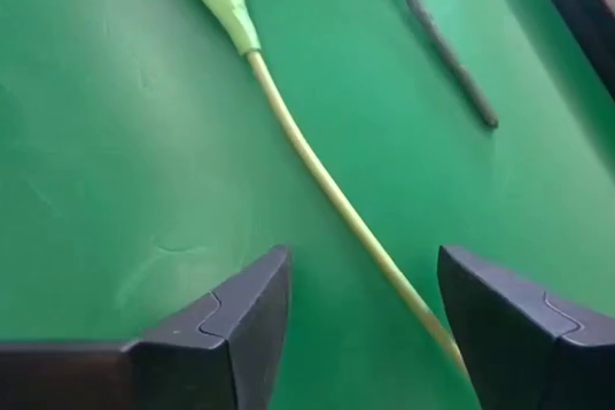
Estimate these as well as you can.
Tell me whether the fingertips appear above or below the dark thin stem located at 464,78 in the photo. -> The fingertips appear below the dark thin stem located at 464,78 in the photo.
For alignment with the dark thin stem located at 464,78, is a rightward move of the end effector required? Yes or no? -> yes
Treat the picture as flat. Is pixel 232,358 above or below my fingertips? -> Pixel 232,358 appears below the fingertips in the picture.
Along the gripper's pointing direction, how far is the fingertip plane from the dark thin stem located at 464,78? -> The dark thin stem located at 464,78 is 0.050 metres ahead.
